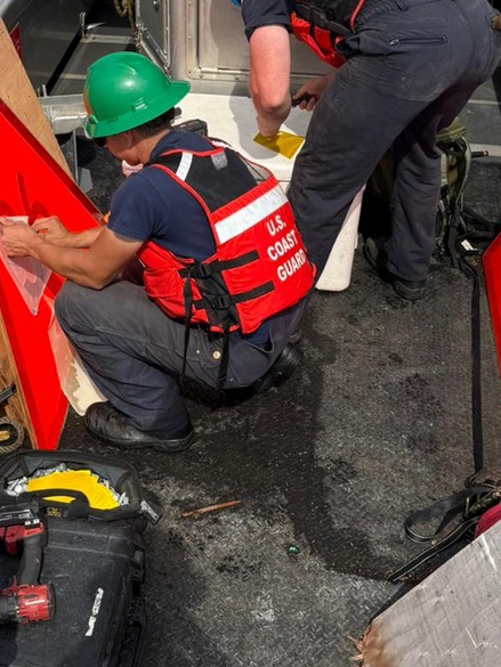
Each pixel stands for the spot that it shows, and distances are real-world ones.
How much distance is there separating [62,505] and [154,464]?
0.57m

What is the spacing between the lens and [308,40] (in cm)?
403

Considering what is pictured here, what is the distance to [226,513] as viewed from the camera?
3508mm

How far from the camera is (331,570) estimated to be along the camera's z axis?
3350 mm

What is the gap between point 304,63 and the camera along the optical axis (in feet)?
16.9

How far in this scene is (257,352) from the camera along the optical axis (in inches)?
140

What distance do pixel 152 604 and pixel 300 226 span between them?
5.05 ft

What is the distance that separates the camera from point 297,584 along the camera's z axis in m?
3.31

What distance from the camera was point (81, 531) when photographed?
3038mm

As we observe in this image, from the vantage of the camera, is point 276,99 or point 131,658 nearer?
point 131,658

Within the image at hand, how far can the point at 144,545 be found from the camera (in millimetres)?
3324

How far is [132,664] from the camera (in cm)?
305

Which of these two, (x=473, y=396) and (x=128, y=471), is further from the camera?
(x=473, y=396)

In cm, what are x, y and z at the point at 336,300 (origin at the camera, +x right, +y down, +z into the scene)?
(35, -14, 439)

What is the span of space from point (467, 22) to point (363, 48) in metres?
0.38

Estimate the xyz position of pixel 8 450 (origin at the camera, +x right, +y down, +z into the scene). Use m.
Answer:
(-0.80, 0.38, 3.60)

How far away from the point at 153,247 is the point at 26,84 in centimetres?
133

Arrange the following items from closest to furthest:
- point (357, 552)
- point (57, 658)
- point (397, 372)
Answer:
1. point (57, 658)
2. point (357, 552)
3. point (397, 372)

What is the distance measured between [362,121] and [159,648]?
1.88 metres

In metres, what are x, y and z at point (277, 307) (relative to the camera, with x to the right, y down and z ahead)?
(0.09, -0.09, 3.47)

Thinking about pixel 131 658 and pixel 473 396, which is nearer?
pixel 131 658

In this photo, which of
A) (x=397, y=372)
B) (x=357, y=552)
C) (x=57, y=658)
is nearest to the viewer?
(x=57, y=658)

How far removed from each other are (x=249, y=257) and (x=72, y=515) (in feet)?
3.04
